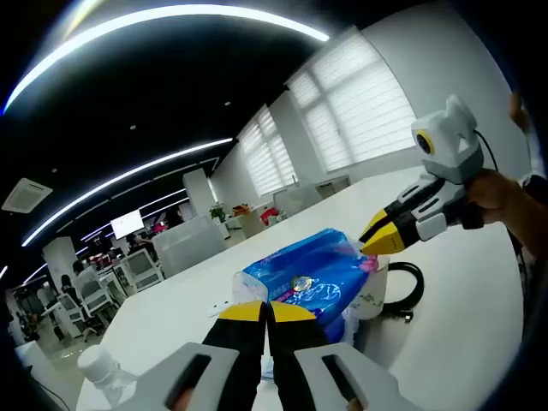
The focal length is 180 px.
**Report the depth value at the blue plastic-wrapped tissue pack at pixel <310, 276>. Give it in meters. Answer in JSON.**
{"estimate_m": 0.142}

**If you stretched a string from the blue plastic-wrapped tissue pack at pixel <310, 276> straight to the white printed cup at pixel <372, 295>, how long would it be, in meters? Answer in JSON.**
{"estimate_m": 0.111}

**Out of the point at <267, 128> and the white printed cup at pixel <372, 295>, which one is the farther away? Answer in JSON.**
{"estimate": "point at <267, 128>"}

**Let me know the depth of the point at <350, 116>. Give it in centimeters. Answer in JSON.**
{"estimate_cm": 202.3}

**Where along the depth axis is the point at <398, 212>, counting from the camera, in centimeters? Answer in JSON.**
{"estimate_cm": 16.8}

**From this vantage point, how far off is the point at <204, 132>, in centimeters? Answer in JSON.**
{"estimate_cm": 349.3}

